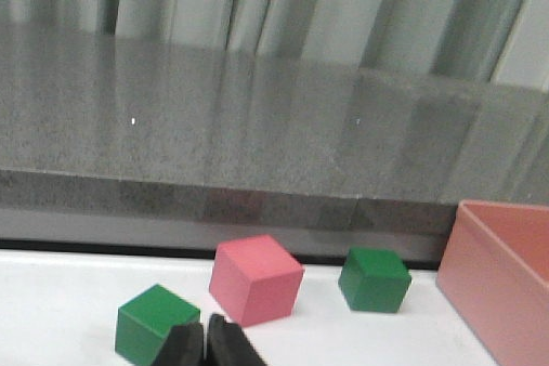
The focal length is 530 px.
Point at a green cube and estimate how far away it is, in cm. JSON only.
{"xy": [146, 318], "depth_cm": 41.5}
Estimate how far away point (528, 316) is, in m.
0.46
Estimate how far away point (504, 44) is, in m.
1.13
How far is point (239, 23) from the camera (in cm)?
101.0
